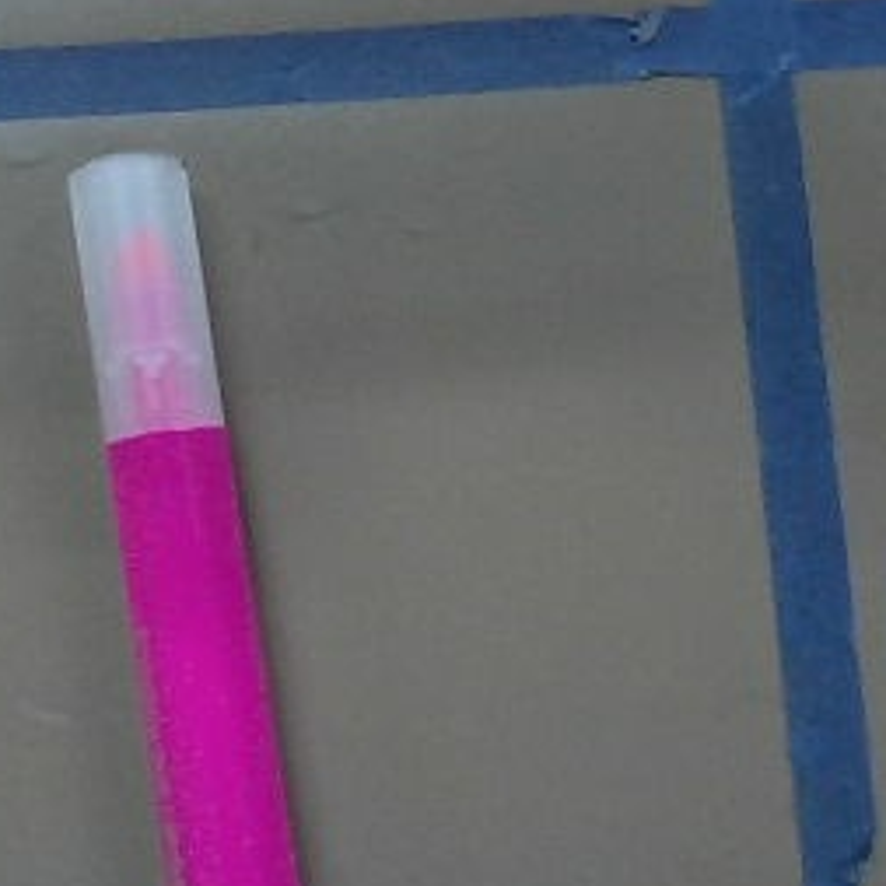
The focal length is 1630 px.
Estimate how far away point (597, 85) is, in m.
0.22
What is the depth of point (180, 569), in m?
0.20
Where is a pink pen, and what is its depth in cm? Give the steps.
Location: (211, 740)
Endpoints: (142, 670), (260, 653)
Size in the image = sqrt((260 - 142)^2 + (670 - 653)^2) = 119 px
True size ≈ 1.5 cm
Distance from the camera = focal length * true size / size in the image = 1630 * 1.5 / 119 = 20.5 cm
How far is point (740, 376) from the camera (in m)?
0.21
